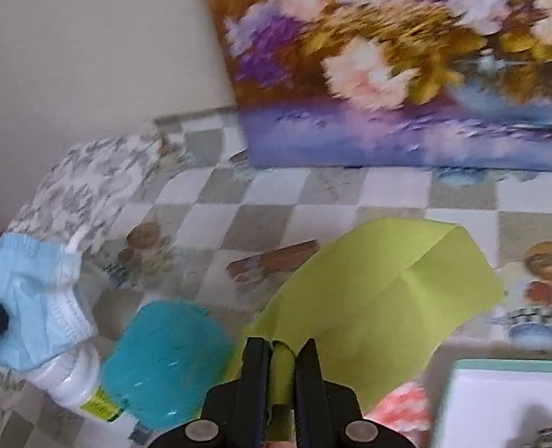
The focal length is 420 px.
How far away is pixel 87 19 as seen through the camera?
21.55 inches

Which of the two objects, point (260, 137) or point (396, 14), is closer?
point (396, 14)

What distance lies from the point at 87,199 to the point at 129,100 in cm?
18.0

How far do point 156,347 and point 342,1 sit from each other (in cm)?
32.7

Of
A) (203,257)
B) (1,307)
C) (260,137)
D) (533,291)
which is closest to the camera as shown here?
(1,307)

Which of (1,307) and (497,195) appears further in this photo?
(497,195)

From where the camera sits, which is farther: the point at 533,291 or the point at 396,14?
the point at 396,14

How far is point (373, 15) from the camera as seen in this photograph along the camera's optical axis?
0.336 metres

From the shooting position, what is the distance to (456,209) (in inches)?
13.96

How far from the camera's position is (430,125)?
373 mm

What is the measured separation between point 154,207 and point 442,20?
0.394 meters

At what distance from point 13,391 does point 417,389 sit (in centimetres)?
43.7

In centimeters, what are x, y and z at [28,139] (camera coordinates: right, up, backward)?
(-58.6, 20.4, -84.9)

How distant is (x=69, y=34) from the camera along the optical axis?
0.579m

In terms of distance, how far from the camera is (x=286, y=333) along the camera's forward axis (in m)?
0.120

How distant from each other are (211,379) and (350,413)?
177 mm

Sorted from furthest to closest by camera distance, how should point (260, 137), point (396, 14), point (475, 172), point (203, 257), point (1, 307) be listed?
point (260, 137), point (203, 257), point (475, 172), point (396, 14), point (1, 307)

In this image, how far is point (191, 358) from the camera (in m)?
0.246

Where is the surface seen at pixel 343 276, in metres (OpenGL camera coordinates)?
(0.022, -0.017, -0.136)

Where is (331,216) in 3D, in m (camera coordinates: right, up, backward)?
(0.054, 0.007, -0.402)

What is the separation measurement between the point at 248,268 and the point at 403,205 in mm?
159

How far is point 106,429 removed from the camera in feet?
1.069

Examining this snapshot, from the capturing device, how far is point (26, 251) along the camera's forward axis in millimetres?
210
